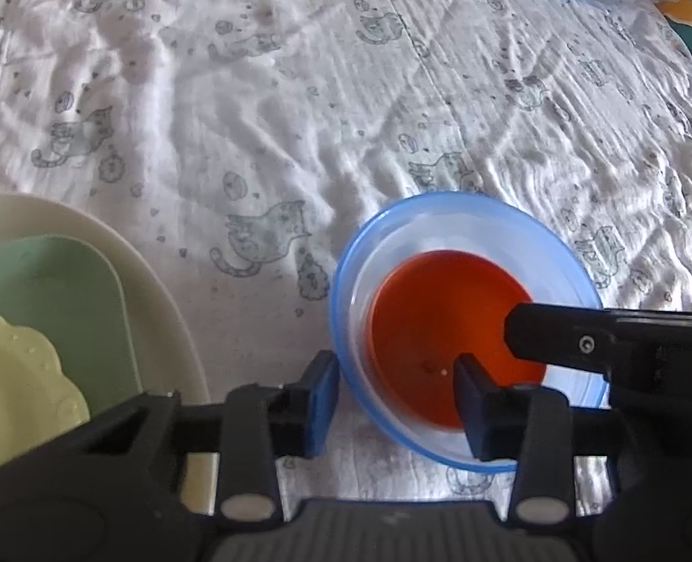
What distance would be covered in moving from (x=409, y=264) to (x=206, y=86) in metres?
0.158

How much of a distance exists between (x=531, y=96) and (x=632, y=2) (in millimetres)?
347

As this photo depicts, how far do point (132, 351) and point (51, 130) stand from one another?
0.435 ft

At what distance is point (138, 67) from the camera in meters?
0.237

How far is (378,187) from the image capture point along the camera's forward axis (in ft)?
0.778

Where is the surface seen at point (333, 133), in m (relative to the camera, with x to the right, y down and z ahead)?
(-0.007, -0.075, 0.248)

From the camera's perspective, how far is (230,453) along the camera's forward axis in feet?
0.255

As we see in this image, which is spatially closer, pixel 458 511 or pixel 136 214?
pixel 458 511

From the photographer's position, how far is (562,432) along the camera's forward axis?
3.14 inches

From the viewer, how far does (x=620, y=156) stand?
0.999 ft

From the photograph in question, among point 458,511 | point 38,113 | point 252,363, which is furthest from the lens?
point 38,113

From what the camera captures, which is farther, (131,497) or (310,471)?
(310,471)

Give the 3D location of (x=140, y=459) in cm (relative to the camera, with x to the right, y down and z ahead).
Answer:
(-3.4, 2.9, 7.3)

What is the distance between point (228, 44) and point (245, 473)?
257mm

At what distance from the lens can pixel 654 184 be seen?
29.1 cm

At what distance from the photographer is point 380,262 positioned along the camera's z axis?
16.1cm

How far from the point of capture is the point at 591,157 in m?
0.294

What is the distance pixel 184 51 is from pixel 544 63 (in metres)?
0.263

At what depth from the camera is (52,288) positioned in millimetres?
164

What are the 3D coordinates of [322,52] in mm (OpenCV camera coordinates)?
(-16, -137, 279)

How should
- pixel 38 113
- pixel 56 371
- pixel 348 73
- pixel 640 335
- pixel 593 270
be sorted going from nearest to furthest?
pixel 640 335
pixel 56 371
pixel 38 113
pixel 593 270
pixel 348 73

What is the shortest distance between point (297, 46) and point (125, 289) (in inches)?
7.35

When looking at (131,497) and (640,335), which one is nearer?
(131,497)
